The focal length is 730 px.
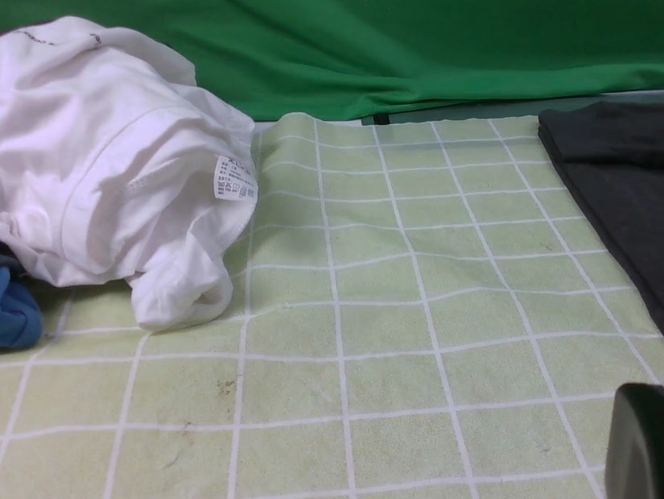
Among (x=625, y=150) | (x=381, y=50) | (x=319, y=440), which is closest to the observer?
(x=319, y=440)

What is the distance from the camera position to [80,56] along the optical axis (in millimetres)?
403

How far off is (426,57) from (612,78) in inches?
6.46

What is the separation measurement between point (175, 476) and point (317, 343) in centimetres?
9.5

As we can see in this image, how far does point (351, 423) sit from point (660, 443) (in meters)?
0.23

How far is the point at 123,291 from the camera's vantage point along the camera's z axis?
0.40 m

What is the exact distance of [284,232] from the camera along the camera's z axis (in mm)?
443

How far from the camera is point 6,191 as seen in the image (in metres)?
0.37

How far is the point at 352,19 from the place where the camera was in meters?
0.60

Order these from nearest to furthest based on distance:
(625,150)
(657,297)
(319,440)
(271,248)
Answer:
(319,440) → (657,297) → (271,248) → (625,150)

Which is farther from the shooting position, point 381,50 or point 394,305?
point 381,50

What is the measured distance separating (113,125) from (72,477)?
6.63 inches

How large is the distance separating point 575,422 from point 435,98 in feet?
1.18

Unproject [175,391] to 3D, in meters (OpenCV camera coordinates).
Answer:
(-0.070, 0.064, 0.335)

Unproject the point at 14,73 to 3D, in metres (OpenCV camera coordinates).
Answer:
(-0.158, -0.088, 0.380)

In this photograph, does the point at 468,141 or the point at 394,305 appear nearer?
the point at 394,305

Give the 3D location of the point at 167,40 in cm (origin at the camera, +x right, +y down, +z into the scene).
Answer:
(-13.3, -16.9, 60.4)

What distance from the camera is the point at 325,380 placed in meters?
0.34

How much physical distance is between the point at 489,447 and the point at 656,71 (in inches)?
18.26

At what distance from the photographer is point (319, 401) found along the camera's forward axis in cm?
32.6

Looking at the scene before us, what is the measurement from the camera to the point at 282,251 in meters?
0.43

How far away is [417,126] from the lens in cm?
57.4

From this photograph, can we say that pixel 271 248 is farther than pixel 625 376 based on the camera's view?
Yes
